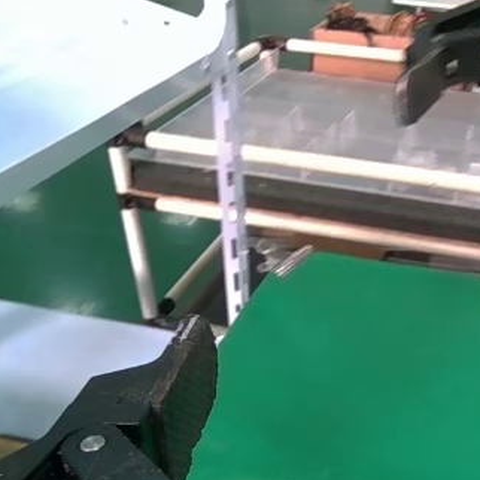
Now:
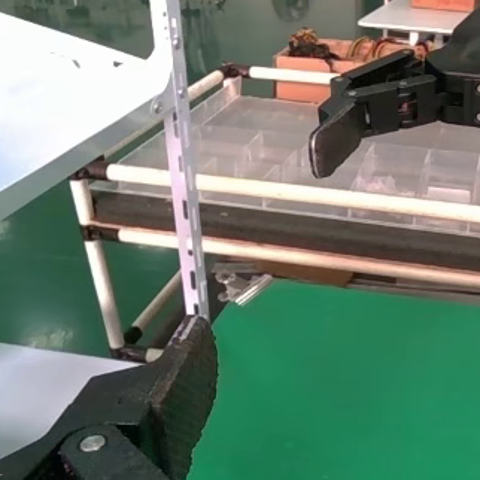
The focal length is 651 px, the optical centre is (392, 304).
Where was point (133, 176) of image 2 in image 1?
[172, 144]
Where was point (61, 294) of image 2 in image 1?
[95, 264]
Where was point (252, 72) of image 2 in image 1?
[290, 44]
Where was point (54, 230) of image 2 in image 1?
[89, 199]
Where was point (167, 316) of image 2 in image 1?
[201, 288]
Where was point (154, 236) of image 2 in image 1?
[192, 205]
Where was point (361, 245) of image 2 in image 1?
[401, 220]
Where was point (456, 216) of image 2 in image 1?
out of view
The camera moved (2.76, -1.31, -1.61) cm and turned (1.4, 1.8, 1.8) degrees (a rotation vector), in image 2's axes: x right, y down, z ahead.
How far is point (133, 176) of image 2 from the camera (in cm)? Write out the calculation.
Same point in image 1: (172, 144)
Lens distortion: small
Without the rotation = (172, 144) rotated by (-1.4, -1.8, -1.8) degrees = (146, 166)
Shift in x = 146 - 133 = 13 px
Pixels from centre = 146 - 392 = -246 px
Depth = (focal length * move right - pixels from centre * move ahead) / shift = (651 * 2.76 - (-246) * (-1.61)) / 13 = (1796.76 - 396.06) / 13 = 1400.7 / 13 = 107.7 cm
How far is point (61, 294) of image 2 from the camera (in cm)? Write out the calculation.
Same point in image 1: (95, 264)
Lens distortion: small
Without the rotation = (95, 264) rotated by (-1.4, -1.8, -1.8) degrees = (69, 289)
Shift in x = 69 - 61 = 8 px, too small to triangulate
Depth by eye: about 207.6 cm
